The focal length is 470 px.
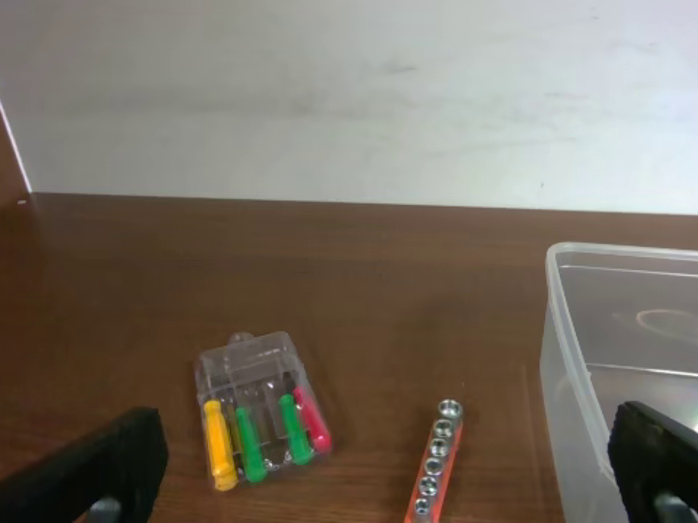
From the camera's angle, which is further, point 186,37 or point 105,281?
point 186,37

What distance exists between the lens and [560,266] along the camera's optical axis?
0.995 feet

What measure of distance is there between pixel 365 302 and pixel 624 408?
1.150 ft

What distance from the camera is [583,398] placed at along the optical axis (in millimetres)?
202

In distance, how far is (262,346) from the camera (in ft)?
1.263

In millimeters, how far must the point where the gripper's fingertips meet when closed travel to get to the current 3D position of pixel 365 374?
266

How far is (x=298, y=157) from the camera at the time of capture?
62.3 cm

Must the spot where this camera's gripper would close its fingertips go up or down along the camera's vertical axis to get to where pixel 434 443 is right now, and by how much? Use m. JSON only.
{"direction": "down", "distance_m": 0.074}

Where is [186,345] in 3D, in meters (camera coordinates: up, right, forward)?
(-0.068, -0.130, 0.395)

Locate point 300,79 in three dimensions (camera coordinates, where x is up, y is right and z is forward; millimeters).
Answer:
(218, -57, 572)

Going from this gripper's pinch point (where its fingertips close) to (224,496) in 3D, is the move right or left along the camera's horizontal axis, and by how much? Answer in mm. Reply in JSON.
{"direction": "left", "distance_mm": 78}

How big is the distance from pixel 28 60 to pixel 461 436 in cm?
66.9

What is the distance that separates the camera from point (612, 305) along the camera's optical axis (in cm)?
31.2

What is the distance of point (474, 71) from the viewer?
53.5cm

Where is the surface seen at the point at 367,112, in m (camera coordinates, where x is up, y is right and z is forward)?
(0.182, 0.024, 0.579)

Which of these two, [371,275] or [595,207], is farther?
[595,207]

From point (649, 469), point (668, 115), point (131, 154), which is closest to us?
point (649, 469)

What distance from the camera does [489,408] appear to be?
319mm

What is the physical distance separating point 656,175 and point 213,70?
0.563 metres

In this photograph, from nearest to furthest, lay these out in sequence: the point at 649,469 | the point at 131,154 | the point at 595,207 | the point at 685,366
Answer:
the point at 649,469
the point at 685,366
the point at 595,207
the point at 131,154

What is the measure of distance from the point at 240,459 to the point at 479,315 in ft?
0.748

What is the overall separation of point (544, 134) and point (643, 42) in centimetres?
13.8

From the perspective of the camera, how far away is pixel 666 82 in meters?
0.505

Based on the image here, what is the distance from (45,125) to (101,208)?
0.132 metres

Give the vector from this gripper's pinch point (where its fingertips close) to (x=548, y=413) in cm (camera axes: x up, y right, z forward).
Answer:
(-6.9, 12.8, 21.2)

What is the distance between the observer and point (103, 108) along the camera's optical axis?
63.0cm

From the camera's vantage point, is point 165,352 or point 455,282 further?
point 455,282
